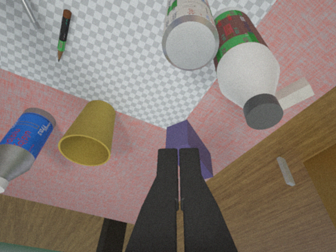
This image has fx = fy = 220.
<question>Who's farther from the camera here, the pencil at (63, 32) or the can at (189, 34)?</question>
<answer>the pencil</answer>
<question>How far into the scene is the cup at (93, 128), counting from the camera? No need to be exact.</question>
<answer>~14 inches</answer>
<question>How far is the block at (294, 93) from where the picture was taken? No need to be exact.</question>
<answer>~14 inches</answer>
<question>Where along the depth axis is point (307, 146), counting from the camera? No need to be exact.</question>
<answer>~64 inches</answer>
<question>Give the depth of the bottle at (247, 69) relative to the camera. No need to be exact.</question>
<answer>~8 inches</answer>
